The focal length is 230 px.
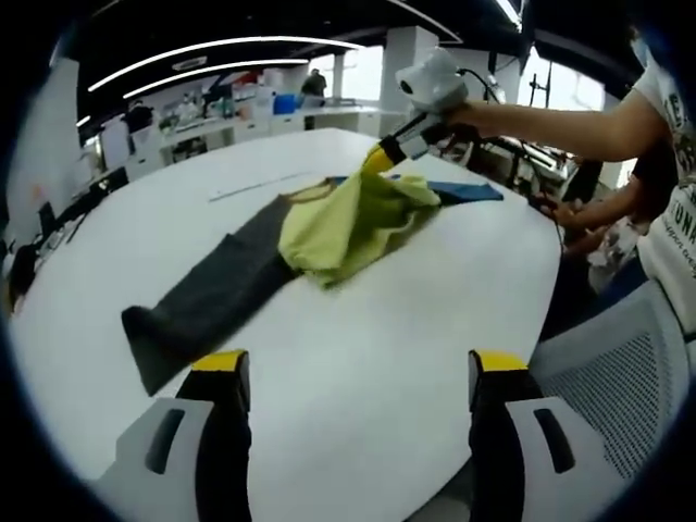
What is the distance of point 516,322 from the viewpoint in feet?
0.72

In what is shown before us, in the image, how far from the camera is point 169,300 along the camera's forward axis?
204 millimetres

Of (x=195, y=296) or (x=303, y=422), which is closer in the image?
(x=303, y=422)

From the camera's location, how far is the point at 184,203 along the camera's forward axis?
15.97 inches

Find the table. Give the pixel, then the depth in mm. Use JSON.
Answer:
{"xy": [359, 359], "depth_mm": 188}

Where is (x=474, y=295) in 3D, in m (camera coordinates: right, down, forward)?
(0.142, 0.047, 0.252)

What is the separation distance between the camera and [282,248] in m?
0.28

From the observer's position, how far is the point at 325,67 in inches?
178.64

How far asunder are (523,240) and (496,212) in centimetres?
10.8

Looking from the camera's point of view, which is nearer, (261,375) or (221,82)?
(261,375)

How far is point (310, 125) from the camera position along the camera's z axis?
3.46 metres

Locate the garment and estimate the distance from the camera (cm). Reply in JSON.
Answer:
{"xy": [326, 223], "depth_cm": 29.3}

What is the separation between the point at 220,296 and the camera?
220 millimetres

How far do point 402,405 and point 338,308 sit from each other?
11.5 centimetres

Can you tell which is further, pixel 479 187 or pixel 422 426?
pixel 479 187

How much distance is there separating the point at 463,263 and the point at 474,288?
4.8cm

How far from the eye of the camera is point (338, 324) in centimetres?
21.5

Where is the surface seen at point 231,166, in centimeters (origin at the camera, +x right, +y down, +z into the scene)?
(-38.3, -27.2, 58.8)

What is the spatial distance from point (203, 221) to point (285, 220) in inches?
6.50
